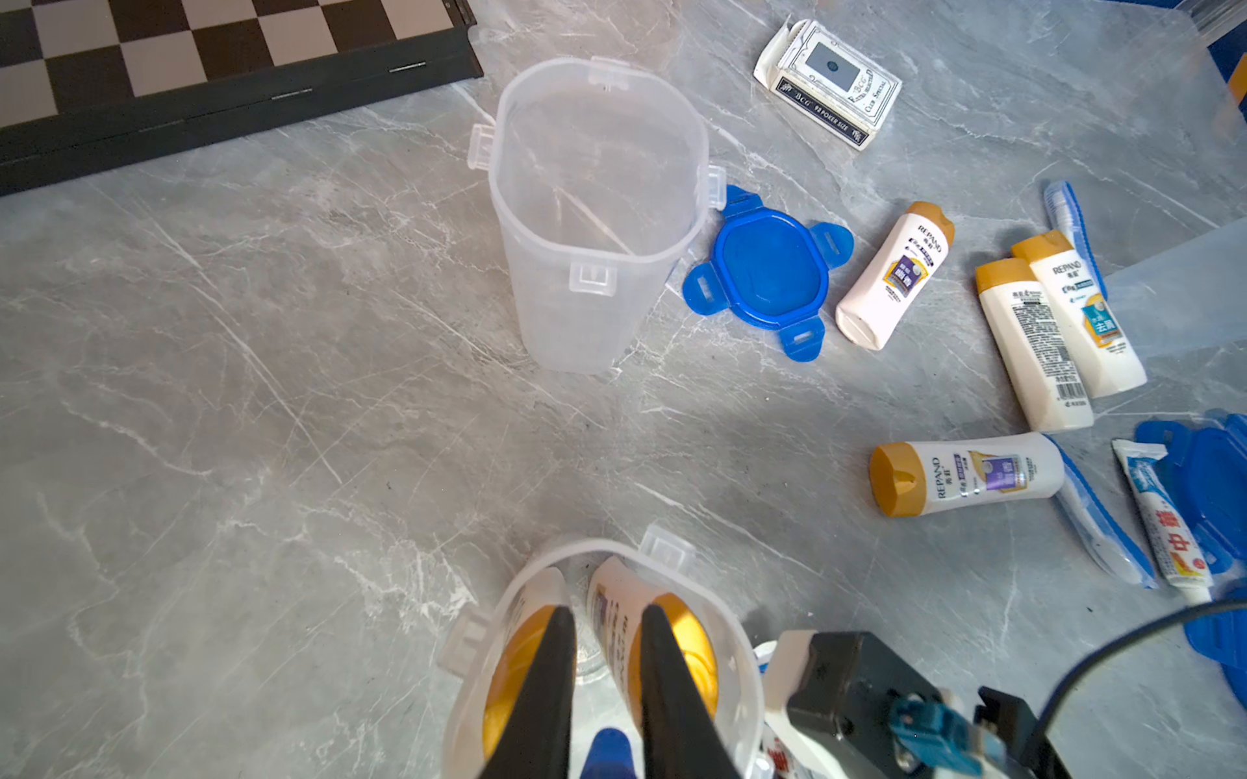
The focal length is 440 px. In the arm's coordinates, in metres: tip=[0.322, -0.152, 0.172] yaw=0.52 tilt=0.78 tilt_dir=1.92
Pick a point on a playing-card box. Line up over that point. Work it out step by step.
Playing-card box: pixel (828, 79)
Going straight down, the gripper lands at: (563, 567)
Offset right in the image: about 0.197 m
Offset up in the image: about 0.334 m
Image right, in the arm's axes = (cos(yaw), sin(yaw)) = (cos(0.52), sin(0.52)) = (0.868, 0.497)
Image up, in the arm's axes = (-sin(yaw), cos(yaw)) = (-0.497, 0.868)
Move = offset right * image right + offset up * image up = 0.197 * (0.868, 0.497) + 0.334 * (-0.497, 0.868) = (0.005, 0.388) m
New position = tip + move = (0.322, -0.152) + (0.005, 0.388) = (0.327, 0.236) m
Length of the move = sqrt(0.005^2 + 0.388^2) = 0.388 m
Lined up already (within 0.02 m)? 0.388 >= 0.02, so no
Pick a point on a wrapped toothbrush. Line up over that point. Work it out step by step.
Wrapped toothbrush: pixel (1092, 526)
Going straight down, the gripper lands at: (563, 567)
Offset right in the image: about 0.345 m
Offset up in the image: about 0.019 m
Image right, in the arm's axes = (cos(yaw), sin(yaw)) = (cos(0.52), sin(0.52)) = (0.868, 0.497)
Image up, in the arm's axes = (-sin(yaw), cos(yaw)) = (-0.497, 0.868)
Move = offset right * image right + offset up * image up = 0.345 * (0.868, 0.497) + 0.019 * (-0.497, 0.868) = (0.290, 0.188) m
New position = tip + move = (0.322, -0.152) + (0.290, 0.188) = (0.612, 0.036) m
Length of the move = sqrt(0.290^2 + 0.188^2) = 0.346 m
Lined up already (within 0.02 m)? 0.346 >= 0.02, so no
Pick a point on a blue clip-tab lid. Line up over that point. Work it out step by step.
Blue clip-tab lid: pixel (770, 262)
Going straight down, the gripper lands at: (563, 567)
Offset right in the image: about 0.139 m
Offset up in the image: about 0.187 m
Image right, in the arm's axes = (cos(yaw), sin(yaw)) = (cos(0.52), sin(0.52)) = (0.868, 0.497)
Image up, in the arm's axes = (-sin(yaw), cos(yaw)) = (-0.497, 0.868)
Move = offset right * image right + offset up * image up = 0.139 * (0.868, 0.497) + 0.187 * (-0.497, 0.868) = (0.028, 0.231) m
New position = tip + move = (0.322, -0.152) + (0.028, 0.231) = (0.350, 0.079) m
Length of the move = sqrt(0.028^2 + 0.231^2) = 0.233 m
Lined up already (within 0.02 m)? 0.233 >= 0.02, so no
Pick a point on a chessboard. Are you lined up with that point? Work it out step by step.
Chessboard: pixel (201, 62)
Going straight down, the gripper lands at: (563, 567)
Offset right in the image: about -0.215 m
Offset up in the image: about 0.259 m
Image right, in the arm's axes = (cos(yaw), sin(yaw)) = (cos(0.52), sin(0.52)) = (0.868, 0.497)
Image up, in the arm's axes = (-sin(yaw), cos(yaw)) = (-0.497, 0.868)
Move = offset right * image right + offset up * image up = -0.215 * (0.868, 0.497) + 0.259 * (-0.497, 0.868) = (-0.315, 0.118) m
New position = tip + move = (0.322, -0.152) + (-0.315, 0.118) = (0.007, -0.034) m
Length of the move = sqrt((-0.315)^2 + 0.118^2) = 0.336 m
Lined up (within 0.02 m)? 0.336 >= 0.02, so no
